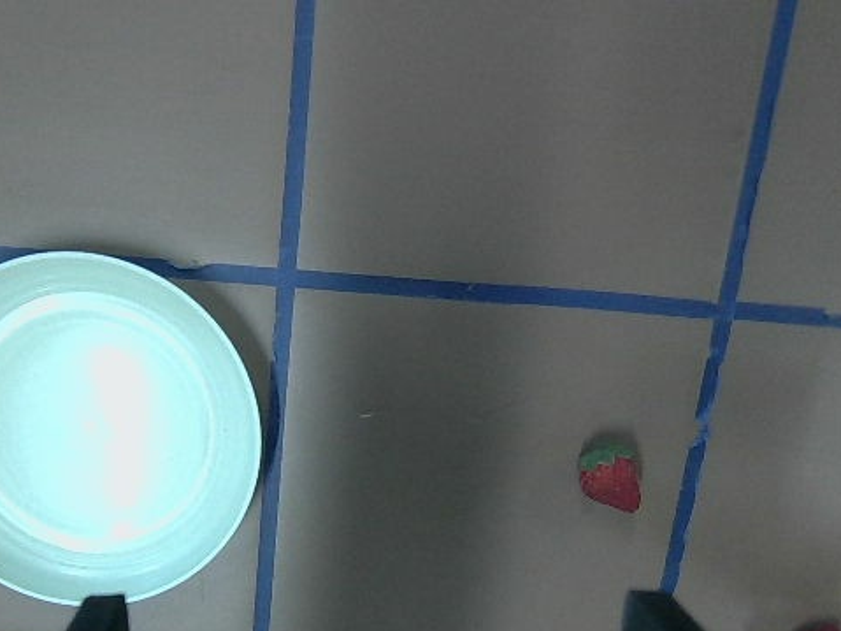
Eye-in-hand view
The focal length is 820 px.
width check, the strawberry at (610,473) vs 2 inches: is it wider No
